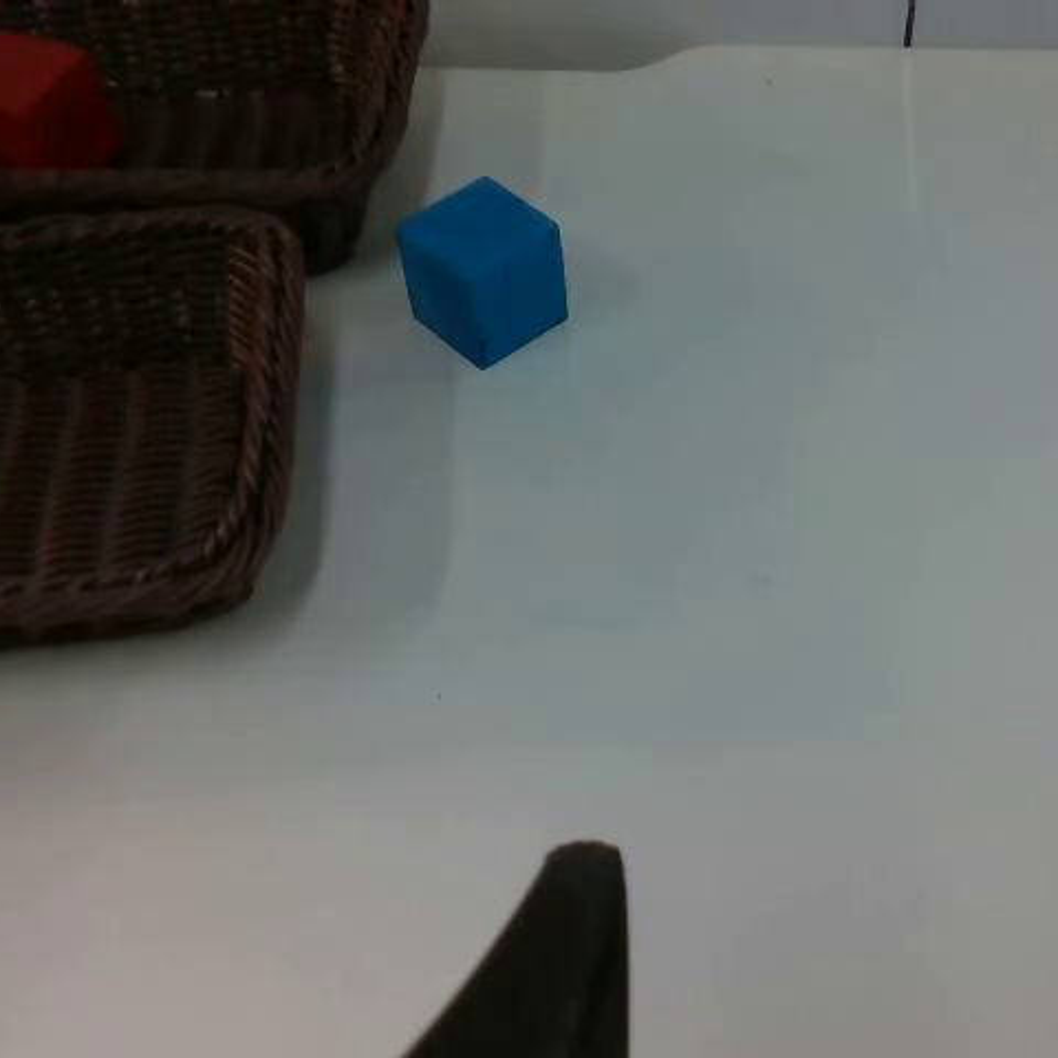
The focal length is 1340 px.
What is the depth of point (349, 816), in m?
0.434
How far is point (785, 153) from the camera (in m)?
0.668
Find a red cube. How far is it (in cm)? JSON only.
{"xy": [49, 115], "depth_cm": 58.8}
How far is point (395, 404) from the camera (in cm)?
55.7
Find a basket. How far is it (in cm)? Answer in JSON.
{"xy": [142, 331], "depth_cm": 54.6}
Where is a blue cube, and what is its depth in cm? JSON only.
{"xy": [483, 258], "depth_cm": 53.7}
